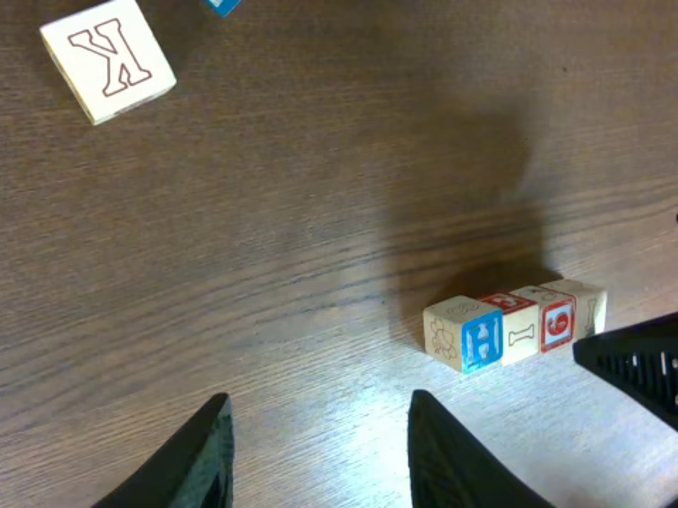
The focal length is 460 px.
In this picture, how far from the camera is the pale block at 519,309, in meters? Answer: ~0.258 meters
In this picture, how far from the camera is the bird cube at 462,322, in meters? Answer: ~0.241 meters
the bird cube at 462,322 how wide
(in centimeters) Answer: ~4.1 centimeters
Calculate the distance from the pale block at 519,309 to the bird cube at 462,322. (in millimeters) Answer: ~42 millimeters
